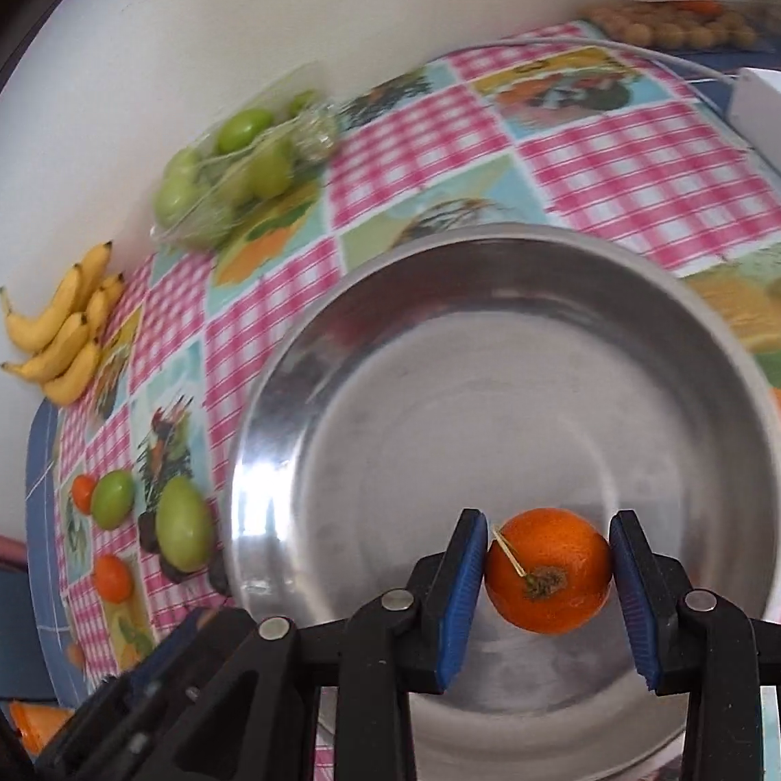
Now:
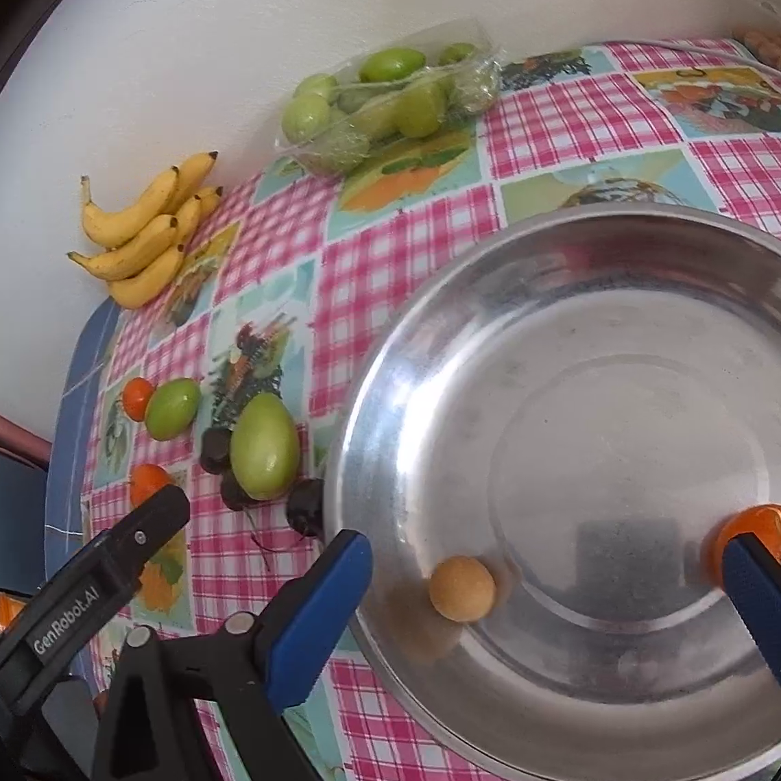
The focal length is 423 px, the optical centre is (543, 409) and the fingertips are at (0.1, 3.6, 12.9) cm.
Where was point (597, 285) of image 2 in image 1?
[424, 321]
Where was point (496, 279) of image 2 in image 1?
[331, 336]
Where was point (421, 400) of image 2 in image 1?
[287, 464]
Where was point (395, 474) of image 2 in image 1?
[278, 535]
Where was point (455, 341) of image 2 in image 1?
[307, 404]
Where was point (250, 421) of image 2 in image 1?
[167, 504]
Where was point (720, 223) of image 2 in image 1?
[527, 233]
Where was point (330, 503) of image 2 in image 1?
[232, 571]
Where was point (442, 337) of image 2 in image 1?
[295, 402]
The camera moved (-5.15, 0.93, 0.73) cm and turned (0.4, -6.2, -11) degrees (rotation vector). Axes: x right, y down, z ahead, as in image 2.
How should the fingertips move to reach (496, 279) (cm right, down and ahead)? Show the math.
Match in image 1: (331, 336)
Lens distortion: too large to triangulate
Depth by eye ≈ 18.1 cm
Right of the camera ≈ -2.1 cm
Down from the camera ≈ -5.8 cm
From the fingertips = (right, down, depth) − fingertips = (-2.1, -5.8, 18.1) − (0.1, 3.6, 12.9) = (-2.2, -9.4, 5.2) cm
Between the fingers? no
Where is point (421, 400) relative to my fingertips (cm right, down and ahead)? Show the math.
Match in image 1: (287, 464)
Lens distortion: too large to triangulate
Depth by eye ≈ 18.3 cm
Right of the camera = (x − centre x) × depth / focal length = (421 − 543) × 18.3 / 423 = -5.3 cm
Down from the camera = (y − centre y) × depth / focal length = (400 − 409) × 18.3 / 423 = -0.4 cm
From the fingertips = (right, down, depth) − fingertips = (-5.3, -0.4, 18.3) − (0.1, 3.6, 12.9) = (-5.4, -4.0, 5.4) cm
Between the fingers? no
